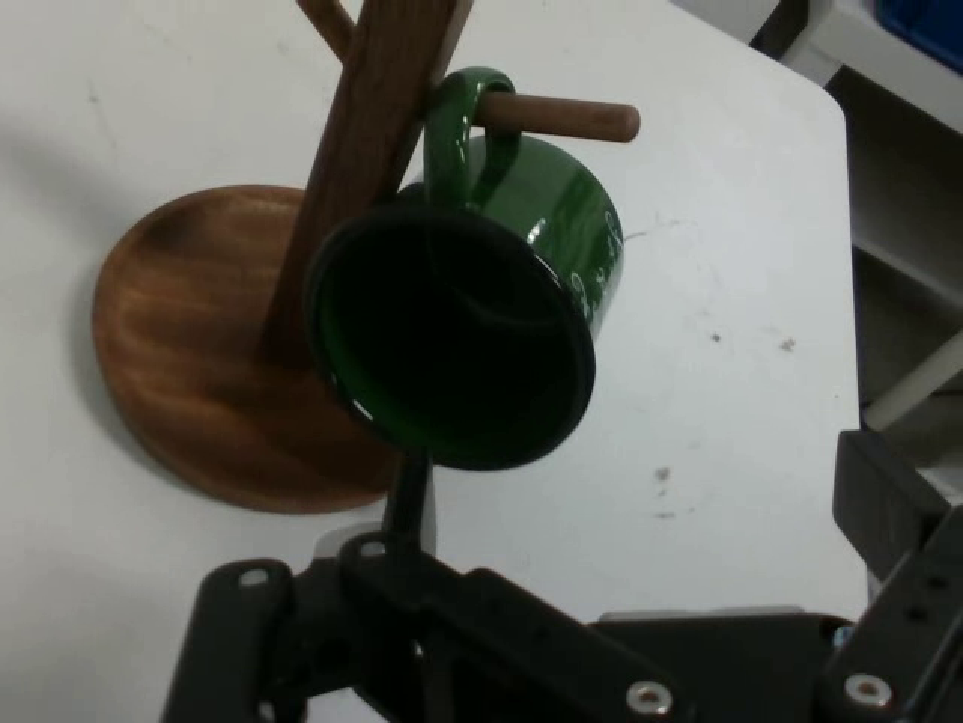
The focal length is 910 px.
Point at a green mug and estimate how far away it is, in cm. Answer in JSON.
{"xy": [459, 297], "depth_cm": 32.7}
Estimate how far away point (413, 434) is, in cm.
29.7
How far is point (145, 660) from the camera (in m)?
0.29
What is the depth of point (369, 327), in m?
0.31
